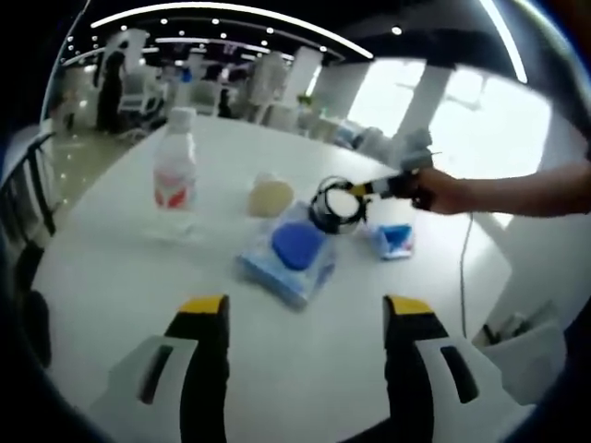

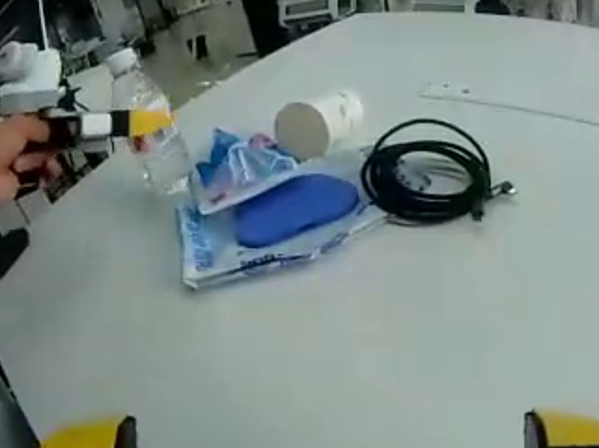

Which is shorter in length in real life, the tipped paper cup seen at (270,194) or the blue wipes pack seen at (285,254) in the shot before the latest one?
The tipped paper cup

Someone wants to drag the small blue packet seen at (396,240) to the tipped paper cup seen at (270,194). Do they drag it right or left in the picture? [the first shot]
Left

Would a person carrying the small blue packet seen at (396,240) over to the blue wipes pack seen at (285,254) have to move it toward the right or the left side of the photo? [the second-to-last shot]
Left

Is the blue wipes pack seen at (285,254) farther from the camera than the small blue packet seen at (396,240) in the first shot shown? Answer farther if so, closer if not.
Closer

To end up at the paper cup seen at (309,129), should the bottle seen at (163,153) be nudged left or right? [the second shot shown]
Right

